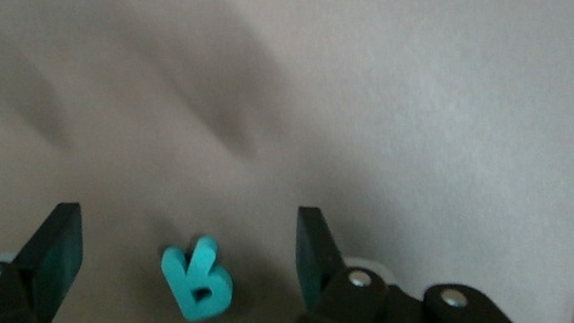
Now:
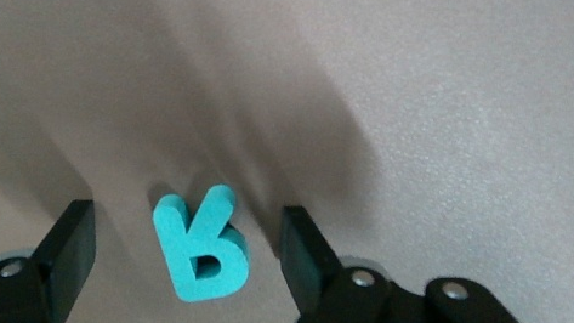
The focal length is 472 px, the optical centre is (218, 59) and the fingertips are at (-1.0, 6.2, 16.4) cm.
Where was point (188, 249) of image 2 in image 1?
[188, 284]
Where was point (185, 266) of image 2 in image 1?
[187, 296]
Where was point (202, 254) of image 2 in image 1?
[198, 287]
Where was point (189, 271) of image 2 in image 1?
[191, 299]
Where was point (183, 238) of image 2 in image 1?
[184, 279]
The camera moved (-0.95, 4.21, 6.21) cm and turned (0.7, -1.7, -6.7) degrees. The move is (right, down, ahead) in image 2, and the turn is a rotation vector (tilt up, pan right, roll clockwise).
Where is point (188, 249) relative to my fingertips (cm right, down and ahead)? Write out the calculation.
In image 1: (188, 284)
Lens distortion: small, but the parallax is too slight for a reliable depth
Depth by eye: about 14.5 cm
Right of the camera = (x - centre x) * depth / focal length = (188 - 218) * 14.5 / 472 = -0.9 cm
Down from the camera = (y - centre y) * depth / focal length = (249 - 59) * 14.5 / 472 = 5.8 cm
Offset = (right, down, depth) - fingertips = (-0.9, 5.8, 14.5) - (-1.0, 6.2, 16.4) = (0.1, -0.4, -1.9) cm
If I closed now, would that point be between the fingertips? yes
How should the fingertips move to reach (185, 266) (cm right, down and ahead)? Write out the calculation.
In image 1: (187, 296)
Lens distortion: small, but the parallax is too slight for a reliable depth
Depth by eye: about 14.6 cm
Right of the camera = (x - centre x) * depth / focal length = (185 - 218) * 14.6 / 472 = -1.0 cm
Down from the camera = (y - centre y) * depth / focal length = (266 - 59) * 14.6 / 472 = 6.4 cm
Offset = (right, down, depth) - fingertips = (-1.0, 6.4, 14.6) - (-1.0, 6.2, 16.4) = (0.0, 0.2, -1.8) cm
If I closed now, would that point be between the fingertips? yes
